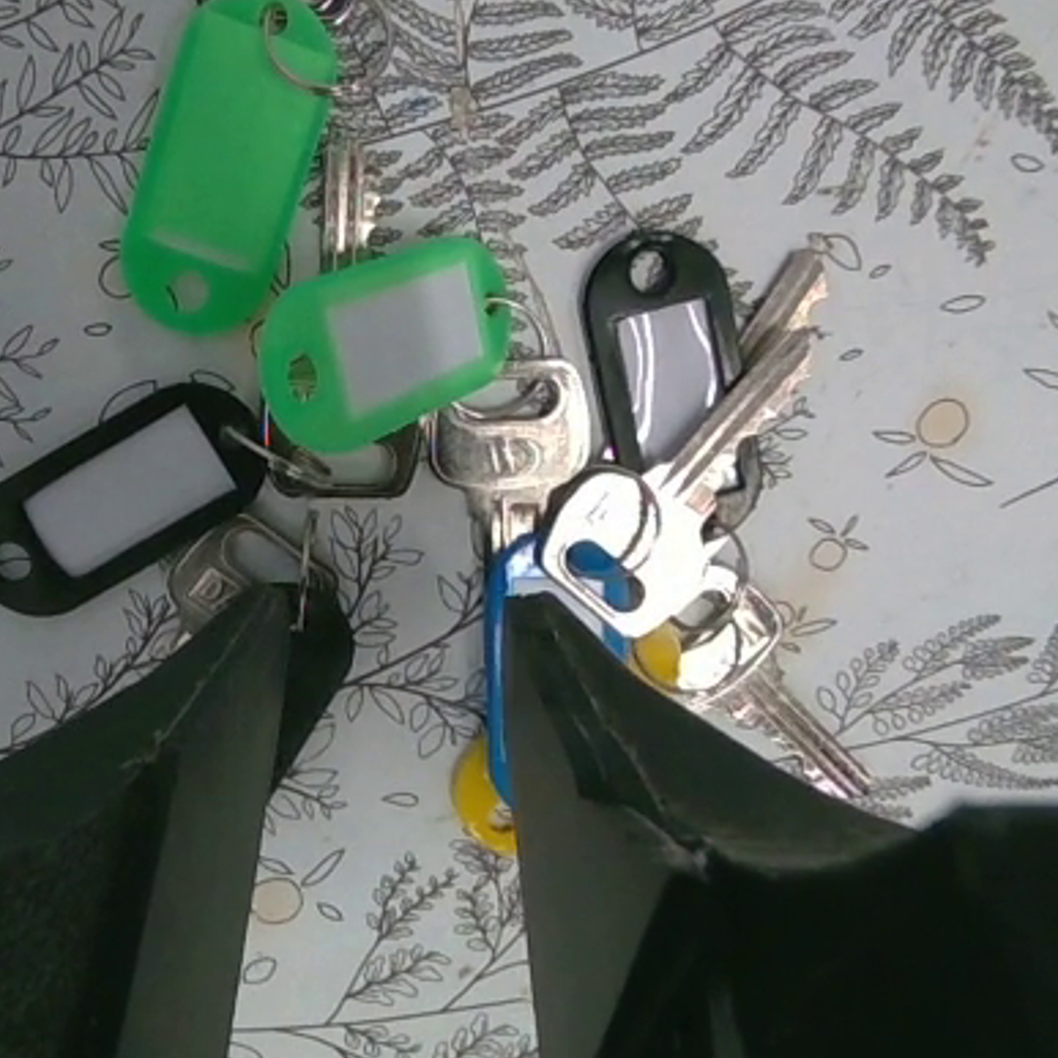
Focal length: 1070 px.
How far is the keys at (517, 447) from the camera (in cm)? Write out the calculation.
Real size: about 2.3 cm
Opposite edges: (462, 488), (586, 398)
Size in the image = sqrt((586 - 462)^2 + (488 - 398)^2) = 153 px
Depth = focal length * real size / size in the image = 1070 * 2.3 / 153 = 16.1 cm
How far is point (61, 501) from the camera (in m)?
0.157
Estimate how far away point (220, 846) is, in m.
0.099
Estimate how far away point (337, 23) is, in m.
0.148
